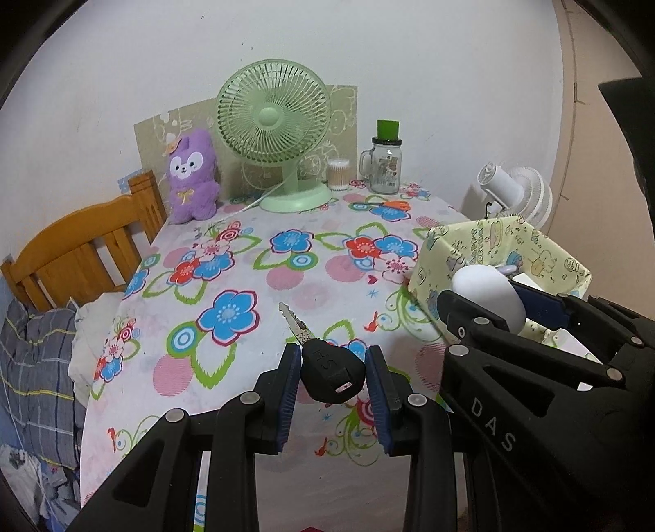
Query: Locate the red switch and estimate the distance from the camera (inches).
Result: I don't see a red switch.
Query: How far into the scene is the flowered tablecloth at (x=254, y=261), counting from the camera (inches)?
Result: Approximately 15.1 inches.
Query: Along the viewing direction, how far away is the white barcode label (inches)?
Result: I can't answer that: there isn't a white barcode label in the photo.
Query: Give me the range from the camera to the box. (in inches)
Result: Approximately 11.0 inches.
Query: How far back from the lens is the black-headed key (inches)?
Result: Approximately 4.5 inches.
